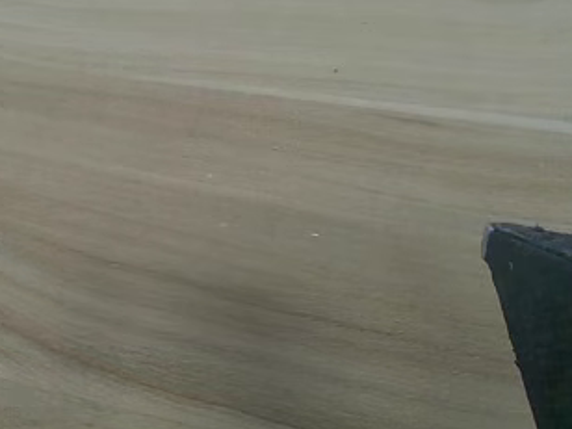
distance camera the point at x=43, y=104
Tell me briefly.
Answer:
I'd say 0.192 m.
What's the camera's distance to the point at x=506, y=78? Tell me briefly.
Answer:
I'd say 0.188 m.
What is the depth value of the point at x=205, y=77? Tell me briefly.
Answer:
The depth is 0.194 m.
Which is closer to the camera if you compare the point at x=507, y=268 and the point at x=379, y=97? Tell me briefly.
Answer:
The point at x=507, y=268, by the look of it.
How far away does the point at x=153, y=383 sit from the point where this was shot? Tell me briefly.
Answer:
Somewhere near 0.145 m.
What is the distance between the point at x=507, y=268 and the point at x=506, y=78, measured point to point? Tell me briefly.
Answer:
Straight line: 0.099 m.
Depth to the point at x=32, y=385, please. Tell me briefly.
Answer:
Depth: 0.145 m.
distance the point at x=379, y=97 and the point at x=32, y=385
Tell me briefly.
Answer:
My estimate is 0.106 m.
